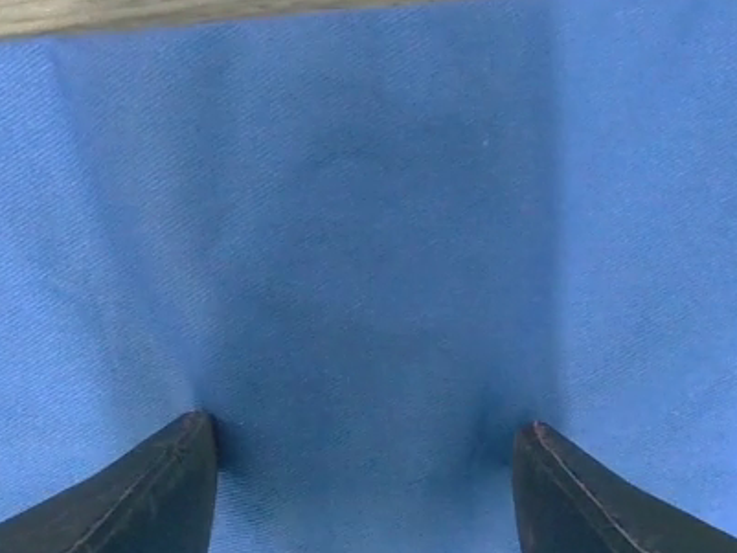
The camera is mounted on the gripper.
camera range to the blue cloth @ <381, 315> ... 14.2 cm
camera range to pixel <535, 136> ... 13.5 cm
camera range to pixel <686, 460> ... 14.9 cm
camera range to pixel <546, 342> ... 14.4 cm
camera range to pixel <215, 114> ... 13.4 cm
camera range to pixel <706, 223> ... 13.8 cm
